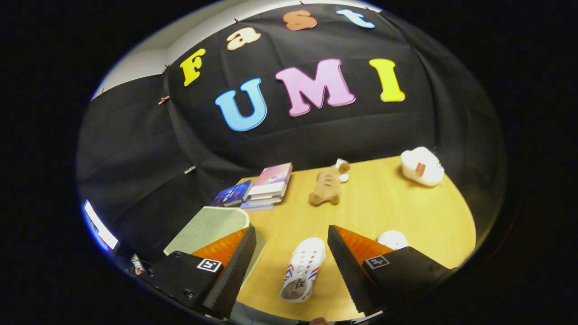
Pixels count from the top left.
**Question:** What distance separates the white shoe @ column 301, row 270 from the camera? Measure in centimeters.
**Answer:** approx. 26.3 centimeters

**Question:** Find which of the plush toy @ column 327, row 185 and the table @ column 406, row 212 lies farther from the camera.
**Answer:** the plush toy

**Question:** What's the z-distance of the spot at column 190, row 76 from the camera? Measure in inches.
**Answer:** approx. 26.9 inches

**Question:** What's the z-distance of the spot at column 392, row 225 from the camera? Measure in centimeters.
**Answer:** approx. 33.3 centimeters

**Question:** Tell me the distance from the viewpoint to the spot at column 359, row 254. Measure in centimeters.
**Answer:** approx. 8.1 centimeters

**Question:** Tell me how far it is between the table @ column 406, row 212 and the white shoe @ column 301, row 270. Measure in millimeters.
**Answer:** approx. 367 millimeters

